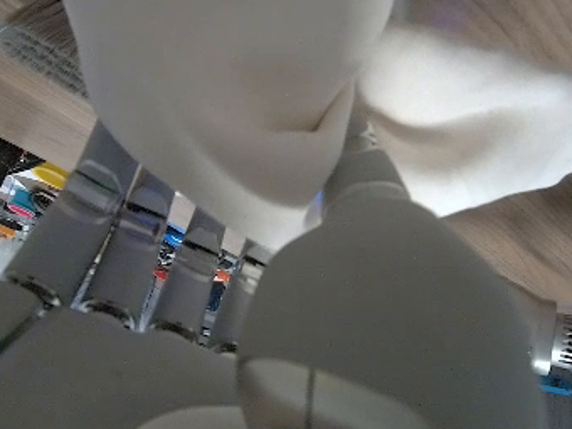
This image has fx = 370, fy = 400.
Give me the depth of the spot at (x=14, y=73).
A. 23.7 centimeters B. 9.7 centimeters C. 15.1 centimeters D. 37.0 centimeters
D. 37.0 centimeters
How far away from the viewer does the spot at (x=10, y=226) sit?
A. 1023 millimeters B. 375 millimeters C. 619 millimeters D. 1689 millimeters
D. 1689 millimeters
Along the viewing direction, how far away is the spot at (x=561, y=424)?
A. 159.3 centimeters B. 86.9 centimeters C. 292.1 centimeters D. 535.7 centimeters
A. 159.3 centimeters
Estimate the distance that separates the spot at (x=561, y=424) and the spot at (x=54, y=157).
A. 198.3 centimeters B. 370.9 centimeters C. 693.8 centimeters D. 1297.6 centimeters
A. 198.3 centimeters
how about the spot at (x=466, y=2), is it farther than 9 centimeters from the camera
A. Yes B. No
A. Yes
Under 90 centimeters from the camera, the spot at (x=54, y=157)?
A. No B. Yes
B. Yes
